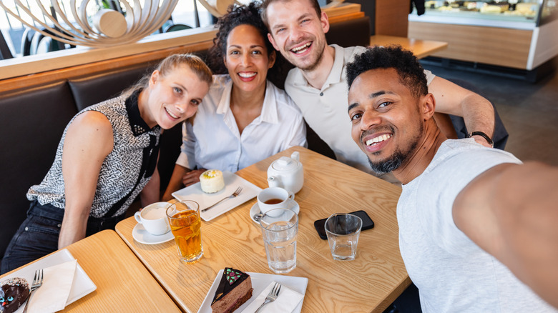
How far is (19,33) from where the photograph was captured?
7.11 meters

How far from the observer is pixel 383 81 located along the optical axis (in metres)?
1.05

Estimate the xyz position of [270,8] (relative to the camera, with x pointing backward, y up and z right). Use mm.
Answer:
(-1888, 791, -44)

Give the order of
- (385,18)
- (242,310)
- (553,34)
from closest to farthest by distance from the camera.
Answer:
(242,310) → (385,18) → (553,34)

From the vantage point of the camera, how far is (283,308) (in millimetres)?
886

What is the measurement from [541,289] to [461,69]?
240 inches

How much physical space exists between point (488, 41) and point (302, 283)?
5.60 meters

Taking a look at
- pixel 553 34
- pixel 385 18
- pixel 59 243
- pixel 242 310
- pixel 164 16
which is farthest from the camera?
pixel 553 34

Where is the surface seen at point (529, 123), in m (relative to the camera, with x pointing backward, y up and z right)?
(-3.93, 0.37, 2.77)

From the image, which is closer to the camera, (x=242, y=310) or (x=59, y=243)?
(x=242, y=310)

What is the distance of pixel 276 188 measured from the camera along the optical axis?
1306mm

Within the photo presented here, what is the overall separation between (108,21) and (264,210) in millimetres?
1468

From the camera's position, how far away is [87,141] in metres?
1.40

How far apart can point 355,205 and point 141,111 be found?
1045 mm

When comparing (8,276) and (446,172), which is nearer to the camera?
(446,172)

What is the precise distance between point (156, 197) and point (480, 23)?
5397mm

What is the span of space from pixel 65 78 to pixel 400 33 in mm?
3734

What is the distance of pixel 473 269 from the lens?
2.41 ft

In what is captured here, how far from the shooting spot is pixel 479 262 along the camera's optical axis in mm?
714

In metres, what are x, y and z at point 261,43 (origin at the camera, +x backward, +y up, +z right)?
(-1.92, 0.61, -0.09)

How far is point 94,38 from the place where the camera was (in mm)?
1959

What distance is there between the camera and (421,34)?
19.6 ft

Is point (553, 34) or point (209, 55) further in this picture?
point (553, 34)
